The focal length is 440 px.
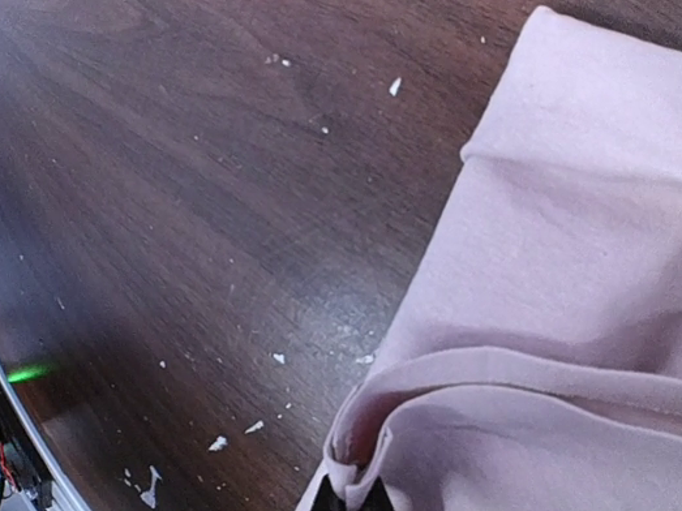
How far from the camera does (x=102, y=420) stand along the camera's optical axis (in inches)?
7.42

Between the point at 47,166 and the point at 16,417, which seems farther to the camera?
the point at 16,417

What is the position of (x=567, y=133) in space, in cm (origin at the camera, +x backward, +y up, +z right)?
(-7.7, 2.4, 4.4)

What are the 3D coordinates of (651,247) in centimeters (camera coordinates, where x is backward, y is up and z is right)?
(-6.7, 0.2, 5.7)

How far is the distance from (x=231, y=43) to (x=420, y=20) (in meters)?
0.061

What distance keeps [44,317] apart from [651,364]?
0.263 meters

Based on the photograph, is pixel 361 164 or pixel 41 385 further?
pixel 41 385

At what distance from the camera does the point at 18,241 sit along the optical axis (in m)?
0.217

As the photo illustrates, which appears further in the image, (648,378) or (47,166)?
(47,166)

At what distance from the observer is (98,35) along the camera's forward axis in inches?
6.30

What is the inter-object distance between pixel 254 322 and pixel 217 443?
0.178 feet

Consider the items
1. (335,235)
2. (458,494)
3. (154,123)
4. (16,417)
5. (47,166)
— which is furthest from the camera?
(16,417)

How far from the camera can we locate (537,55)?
79 mm

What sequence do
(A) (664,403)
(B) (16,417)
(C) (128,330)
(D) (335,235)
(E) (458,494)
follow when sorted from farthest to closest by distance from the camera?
(B) (16,417), (C) (128,330), (D) (335,235), (E) (458,494), (A) (664,403)

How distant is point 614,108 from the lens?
0.235 feet

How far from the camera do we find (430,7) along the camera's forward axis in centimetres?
9.4

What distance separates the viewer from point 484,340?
8.4 cm

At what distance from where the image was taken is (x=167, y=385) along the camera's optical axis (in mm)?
156

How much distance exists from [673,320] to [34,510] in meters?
0.458

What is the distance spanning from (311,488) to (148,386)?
3.20 inches

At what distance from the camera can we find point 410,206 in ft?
0.339

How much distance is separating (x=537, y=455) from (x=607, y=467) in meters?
0.015

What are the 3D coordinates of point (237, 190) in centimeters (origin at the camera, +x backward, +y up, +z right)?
(-12.8, 1.9, -3.0)
